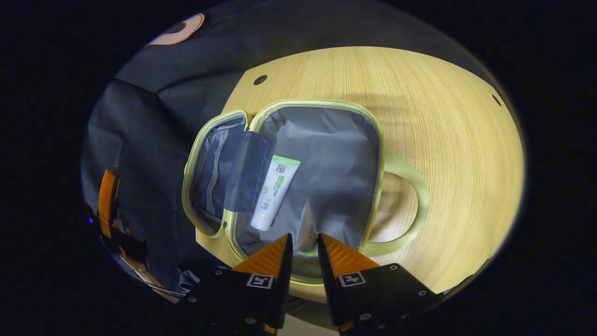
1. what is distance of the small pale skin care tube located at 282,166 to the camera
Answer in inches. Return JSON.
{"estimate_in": 10.3}
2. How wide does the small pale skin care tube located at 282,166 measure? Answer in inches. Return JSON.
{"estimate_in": 1.6}
